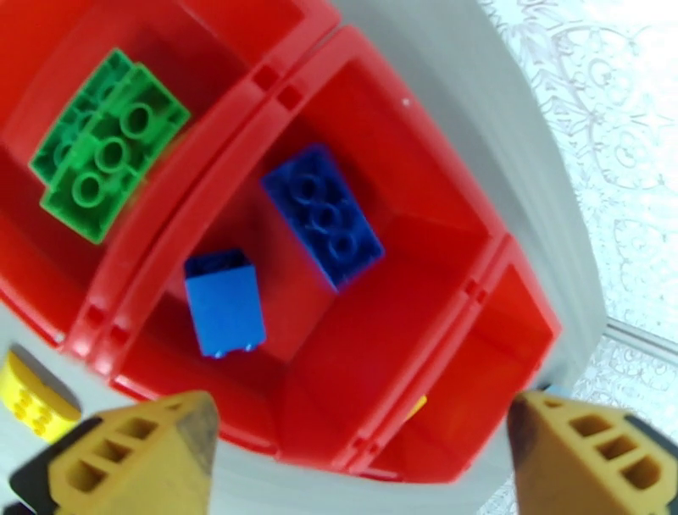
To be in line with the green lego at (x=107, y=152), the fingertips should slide ninety-five millimetres left.
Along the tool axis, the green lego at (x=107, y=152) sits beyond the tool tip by fifty-one millimetres.
